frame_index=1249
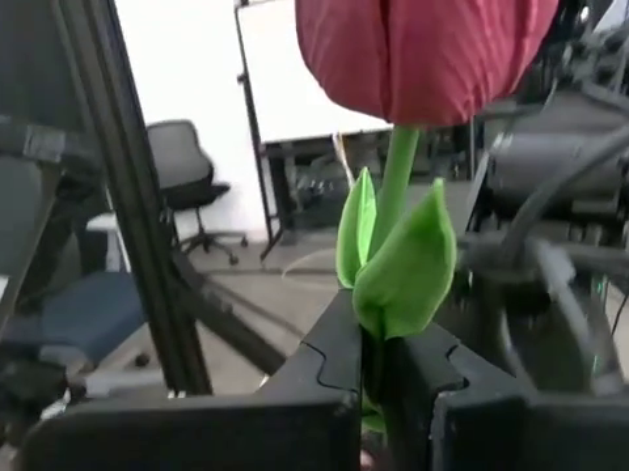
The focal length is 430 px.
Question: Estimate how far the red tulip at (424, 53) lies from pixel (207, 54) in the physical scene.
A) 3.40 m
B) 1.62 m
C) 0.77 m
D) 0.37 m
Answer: A)

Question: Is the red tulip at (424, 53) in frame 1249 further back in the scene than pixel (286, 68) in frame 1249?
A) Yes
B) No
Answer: B)

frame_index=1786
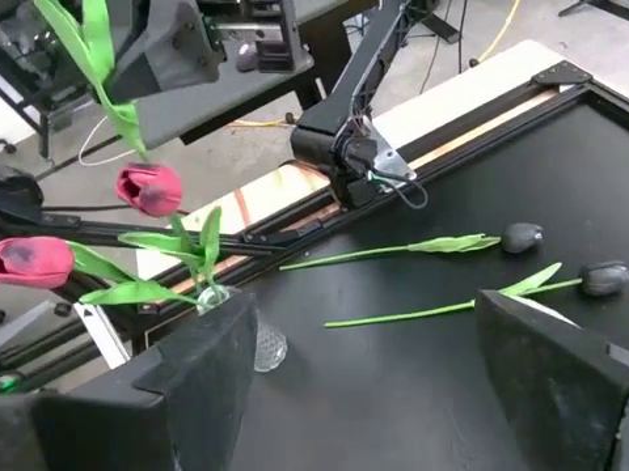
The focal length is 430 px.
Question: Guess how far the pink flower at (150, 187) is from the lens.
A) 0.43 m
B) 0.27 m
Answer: B)

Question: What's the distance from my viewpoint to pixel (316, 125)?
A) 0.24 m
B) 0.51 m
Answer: B)

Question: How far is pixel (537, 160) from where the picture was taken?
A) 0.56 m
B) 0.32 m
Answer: A)

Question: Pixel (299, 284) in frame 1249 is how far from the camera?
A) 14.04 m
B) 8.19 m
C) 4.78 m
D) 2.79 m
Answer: D)

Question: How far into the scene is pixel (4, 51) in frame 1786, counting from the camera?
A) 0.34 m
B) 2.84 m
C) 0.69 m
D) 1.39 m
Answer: B)

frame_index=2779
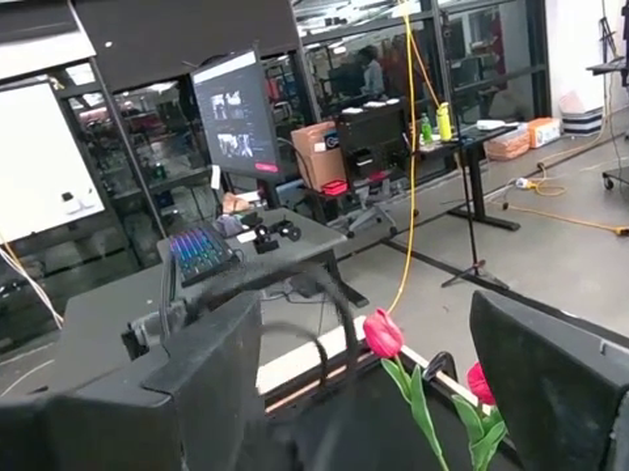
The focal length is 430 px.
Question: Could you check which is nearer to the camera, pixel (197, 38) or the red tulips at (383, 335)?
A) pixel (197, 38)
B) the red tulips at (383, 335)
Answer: B)

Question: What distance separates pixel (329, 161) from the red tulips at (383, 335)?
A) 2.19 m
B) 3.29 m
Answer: A)

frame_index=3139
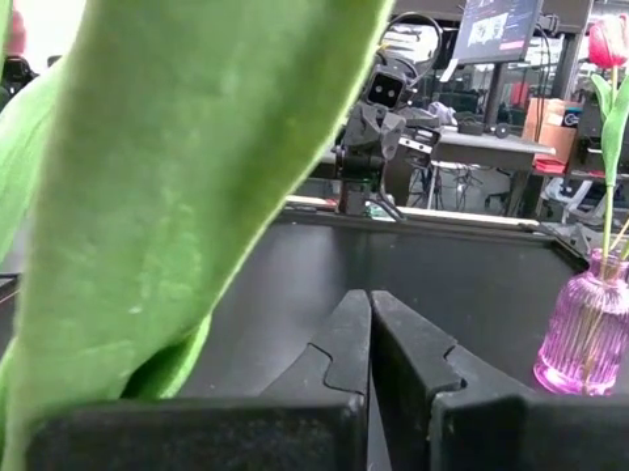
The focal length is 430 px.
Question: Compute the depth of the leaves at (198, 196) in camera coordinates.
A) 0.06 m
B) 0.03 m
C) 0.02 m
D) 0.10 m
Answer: A)

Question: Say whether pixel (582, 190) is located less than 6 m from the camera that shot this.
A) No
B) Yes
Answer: B)

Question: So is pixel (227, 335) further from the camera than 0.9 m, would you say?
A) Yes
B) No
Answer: B)

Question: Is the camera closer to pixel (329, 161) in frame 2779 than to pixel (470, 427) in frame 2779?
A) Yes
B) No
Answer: B)

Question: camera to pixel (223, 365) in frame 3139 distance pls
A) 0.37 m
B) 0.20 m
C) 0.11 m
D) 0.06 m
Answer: A)

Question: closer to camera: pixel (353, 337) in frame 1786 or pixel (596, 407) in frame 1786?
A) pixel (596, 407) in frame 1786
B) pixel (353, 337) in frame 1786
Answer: A)

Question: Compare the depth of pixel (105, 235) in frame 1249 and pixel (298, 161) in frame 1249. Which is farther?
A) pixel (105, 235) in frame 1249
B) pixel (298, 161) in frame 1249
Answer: B)

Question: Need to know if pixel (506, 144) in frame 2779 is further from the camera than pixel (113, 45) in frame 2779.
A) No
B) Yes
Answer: B)

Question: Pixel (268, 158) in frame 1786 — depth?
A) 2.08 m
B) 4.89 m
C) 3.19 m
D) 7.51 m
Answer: A)

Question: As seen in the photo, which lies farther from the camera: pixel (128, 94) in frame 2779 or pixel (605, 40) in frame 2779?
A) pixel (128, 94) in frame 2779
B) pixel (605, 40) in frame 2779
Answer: B)

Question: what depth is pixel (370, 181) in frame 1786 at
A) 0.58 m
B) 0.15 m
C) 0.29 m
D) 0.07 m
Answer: A)

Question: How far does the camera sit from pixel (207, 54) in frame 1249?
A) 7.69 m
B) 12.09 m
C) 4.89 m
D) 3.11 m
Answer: D)

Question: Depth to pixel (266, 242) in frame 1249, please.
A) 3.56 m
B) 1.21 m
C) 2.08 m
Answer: A)

